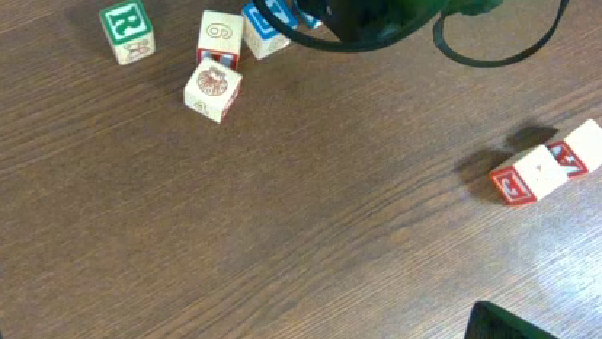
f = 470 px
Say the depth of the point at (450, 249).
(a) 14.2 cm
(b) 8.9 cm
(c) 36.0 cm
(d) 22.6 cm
(c) 36.0 cm

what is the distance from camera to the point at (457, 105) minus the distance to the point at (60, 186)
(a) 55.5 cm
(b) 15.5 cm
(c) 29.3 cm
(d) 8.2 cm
(d) 8.2 cm

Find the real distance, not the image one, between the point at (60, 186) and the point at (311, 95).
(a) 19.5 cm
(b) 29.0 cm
(a) 19.5 cm

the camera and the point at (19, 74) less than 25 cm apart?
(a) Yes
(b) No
(b) No

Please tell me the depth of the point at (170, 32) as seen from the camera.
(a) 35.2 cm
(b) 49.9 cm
(a) 35.2 cm

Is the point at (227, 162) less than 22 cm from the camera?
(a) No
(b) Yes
(a) No

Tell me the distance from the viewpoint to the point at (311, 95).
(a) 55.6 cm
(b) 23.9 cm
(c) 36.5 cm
(c) 36.5 cm

